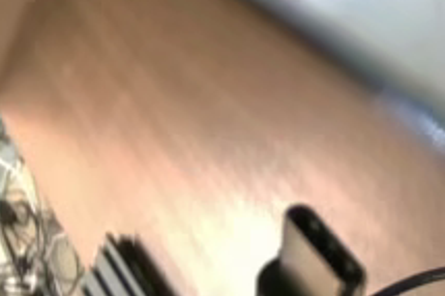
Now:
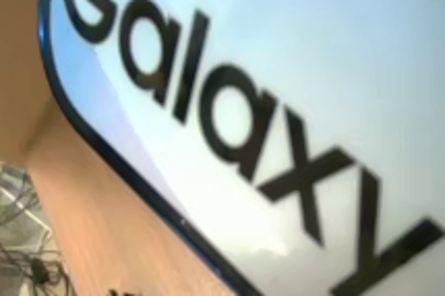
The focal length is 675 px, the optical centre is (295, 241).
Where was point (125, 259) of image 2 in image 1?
[117, 203]
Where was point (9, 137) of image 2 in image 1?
out of view
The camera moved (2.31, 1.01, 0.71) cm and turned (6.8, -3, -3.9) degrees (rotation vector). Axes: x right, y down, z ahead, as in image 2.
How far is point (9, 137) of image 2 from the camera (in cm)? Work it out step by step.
Match in image 1: out of view, so can't triangulate
Depth by eye ≈ 79.5 cm
